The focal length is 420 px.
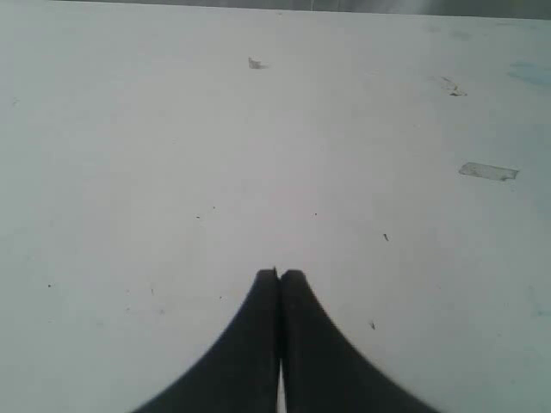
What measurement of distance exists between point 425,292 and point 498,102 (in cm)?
29.9

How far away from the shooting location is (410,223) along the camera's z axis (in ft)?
1.132

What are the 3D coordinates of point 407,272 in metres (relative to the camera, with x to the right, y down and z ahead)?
(0.097, 0.062, 0.309)

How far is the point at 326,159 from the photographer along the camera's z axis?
402mm

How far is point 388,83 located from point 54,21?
480mm

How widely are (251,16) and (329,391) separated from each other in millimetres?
677

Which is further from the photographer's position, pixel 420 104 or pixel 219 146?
pixel 420 104

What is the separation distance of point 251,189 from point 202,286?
104 millimetres

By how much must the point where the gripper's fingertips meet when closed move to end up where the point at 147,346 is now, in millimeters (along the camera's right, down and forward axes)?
(-78, 65, 139)

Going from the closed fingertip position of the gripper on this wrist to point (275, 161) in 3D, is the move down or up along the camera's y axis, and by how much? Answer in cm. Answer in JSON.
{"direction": "up", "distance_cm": 5.6}

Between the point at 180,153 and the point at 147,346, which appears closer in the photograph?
the point at 147,346

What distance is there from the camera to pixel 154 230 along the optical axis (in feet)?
1.076

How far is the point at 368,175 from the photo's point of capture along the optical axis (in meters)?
0.387

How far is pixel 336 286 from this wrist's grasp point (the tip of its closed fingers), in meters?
0.186

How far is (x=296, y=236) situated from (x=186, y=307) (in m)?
0.099

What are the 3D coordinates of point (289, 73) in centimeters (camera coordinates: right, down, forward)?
(1.9, -14.3, 53.1)

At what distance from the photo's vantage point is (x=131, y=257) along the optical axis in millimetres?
308

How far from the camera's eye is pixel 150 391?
239 mm

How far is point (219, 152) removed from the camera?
40.4cm

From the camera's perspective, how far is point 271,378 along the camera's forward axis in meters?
0.069

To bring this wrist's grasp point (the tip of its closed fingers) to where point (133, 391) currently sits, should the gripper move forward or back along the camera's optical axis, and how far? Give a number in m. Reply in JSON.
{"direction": "forward", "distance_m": 0.119}

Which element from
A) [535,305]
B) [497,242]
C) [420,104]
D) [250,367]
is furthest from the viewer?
[420,104]

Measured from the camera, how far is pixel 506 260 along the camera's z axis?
0.321 metres

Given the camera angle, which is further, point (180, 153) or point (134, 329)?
point (180, 153)

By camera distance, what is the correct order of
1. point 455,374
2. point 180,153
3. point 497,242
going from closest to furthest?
1. point 455,374
2. point 497,242
3. point 180,153

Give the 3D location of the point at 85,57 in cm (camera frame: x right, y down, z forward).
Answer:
(-23.8, -16.5, 54.1)

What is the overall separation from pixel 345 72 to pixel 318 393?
1.688ft
